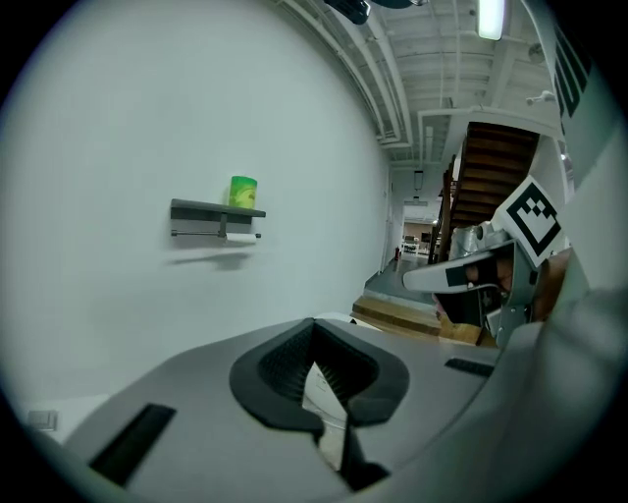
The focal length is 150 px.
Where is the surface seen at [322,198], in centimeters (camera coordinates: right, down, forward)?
(5.7, -31.5, 90.7)

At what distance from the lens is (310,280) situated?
3.005 ft

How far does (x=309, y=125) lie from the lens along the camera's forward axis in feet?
2.338

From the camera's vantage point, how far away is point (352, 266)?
146.8 cm

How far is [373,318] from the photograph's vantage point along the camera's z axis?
1559mm

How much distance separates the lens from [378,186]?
1933mm

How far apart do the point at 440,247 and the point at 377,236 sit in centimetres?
186.3

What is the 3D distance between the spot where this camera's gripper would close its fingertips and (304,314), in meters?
0.889

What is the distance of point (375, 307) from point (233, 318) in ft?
5.200

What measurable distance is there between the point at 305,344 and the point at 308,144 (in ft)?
3.011

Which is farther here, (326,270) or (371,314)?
(371,314)

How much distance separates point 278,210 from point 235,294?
39.8cm

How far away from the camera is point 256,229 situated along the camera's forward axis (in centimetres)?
57.5

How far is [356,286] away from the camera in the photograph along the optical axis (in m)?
1.661

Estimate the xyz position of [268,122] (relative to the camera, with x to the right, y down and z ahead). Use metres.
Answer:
(-0.195, -0.550, 0.513)

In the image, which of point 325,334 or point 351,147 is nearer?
point 325,334

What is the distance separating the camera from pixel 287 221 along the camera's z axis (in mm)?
700

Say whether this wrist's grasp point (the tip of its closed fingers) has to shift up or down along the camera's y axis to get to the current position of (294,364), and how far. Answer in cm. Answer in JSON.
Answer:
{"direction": "down", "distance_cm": 2.0}

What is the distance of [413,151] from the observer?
201.1 centimetres

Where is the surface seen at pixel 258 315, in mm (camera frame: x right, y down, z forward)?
(-252, 310, 625)

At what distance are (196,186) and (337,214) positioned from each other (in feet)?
2.935

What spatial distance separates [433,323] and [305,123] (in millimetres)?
2091

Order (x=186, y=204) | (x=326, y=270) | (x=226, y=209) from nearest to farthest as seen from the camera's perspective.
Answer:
1. (x=186, y=204)
2. (x=226, y=209)
3. (x=326, y=270)

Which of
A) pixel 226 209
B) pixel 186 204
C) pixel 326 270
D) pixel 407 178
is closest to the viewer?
pixel 186 204

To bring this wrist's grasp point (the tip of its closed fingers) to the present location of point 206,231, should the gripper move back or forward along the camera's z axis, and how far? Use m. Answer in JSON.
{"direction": "forward", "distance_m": 0.307}

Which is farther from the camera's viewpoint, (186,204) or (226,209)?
(226,209)

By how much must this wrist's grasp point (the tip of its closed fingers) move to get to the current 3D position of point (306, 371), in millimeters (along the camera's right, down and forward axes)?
(-13, 38, -18)
